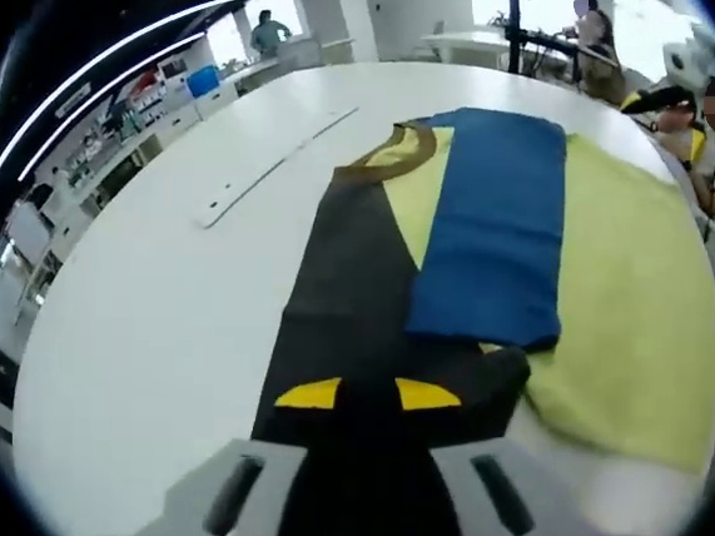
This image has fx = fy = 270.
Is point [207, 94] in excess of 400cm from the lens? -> No
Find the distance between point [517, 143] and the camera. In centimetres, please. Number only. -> 22.8
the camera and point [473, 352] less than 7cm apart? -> No
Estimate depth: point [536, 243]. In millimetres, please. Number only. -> 153
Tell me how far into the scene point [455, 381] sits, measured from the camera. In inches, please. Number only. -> 4.5
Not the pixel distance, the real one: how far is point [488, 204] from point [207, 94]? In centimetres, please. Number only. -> 235.6
